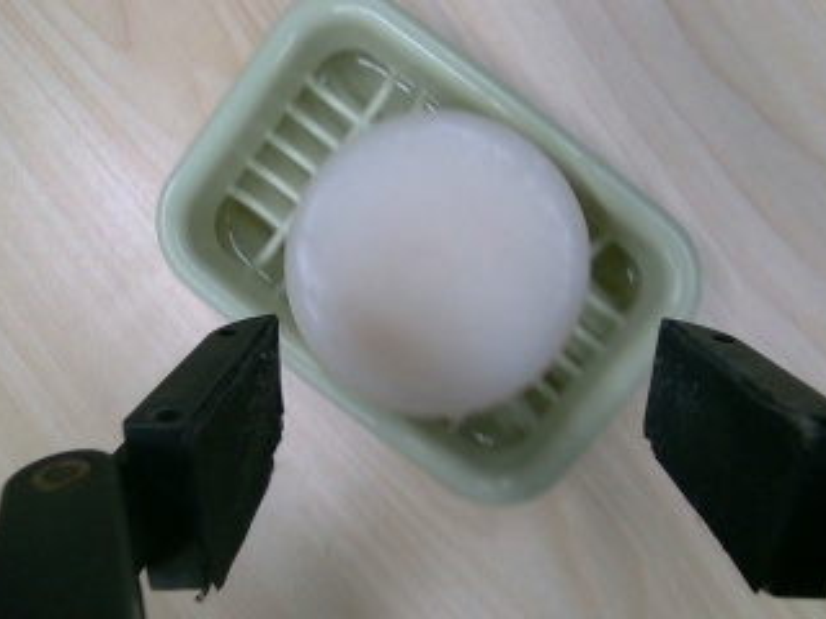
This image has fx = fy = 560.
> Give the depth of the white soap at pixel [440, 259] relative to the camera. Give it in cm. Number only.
11.1
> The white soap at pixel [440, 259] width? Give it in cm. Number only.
6.2
